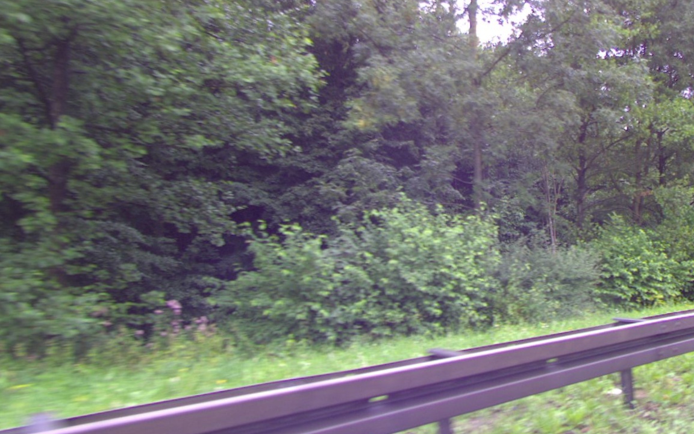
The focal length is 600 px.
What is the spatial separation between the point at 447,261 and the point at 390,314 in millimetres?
1332

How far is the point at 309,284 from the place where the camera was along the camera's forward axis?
9570 mm

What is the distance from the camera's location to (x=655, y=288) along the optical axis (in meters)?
13.2

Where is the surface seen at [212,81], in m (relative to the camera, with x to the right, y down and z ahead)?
(-2.01, -1.97, 9.43)

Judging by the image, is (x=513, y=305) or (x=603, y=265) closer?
(x=513, y=305)

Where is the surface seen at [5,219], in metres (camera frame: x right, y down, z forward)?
(-9.77, 0.07, 18.54)

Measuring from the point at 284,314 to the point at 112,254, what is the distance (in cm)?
1232

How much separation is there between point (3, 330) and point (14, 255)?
1.26m

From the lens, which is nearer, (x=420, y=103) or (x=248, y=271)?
(x=248, y=271)

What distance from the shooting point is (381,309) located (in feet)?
32.4

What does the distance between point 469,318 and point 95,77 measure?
6.69 meters

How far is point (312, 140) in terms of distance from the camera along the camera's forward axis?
2500cm

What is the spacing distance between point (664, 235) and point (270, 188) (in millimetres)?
14861

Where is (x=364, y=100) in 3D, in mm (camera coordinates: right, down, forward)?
(315, -1936, 10392)

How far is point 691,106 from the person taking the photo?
47.6 feet

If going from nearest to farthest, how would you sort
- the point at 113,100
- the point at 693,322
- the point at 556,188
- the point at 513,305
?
1. the point at 693,322
2. the point at 113,100
3. the point at 513,305
4. the point at 556,188

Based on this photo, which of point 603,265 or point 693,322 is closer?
point 693,322

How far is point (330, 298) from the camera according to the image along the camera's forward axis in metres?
9.65

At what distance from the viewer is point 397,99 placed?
10.7 m

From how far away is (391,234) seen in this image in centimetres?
1072

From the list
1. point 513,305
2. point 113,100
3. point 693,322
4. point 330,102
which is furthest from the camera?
point 330,102

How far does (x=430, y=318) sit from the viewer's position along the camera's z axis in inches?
413

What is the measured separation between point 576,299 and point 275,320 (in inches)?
237
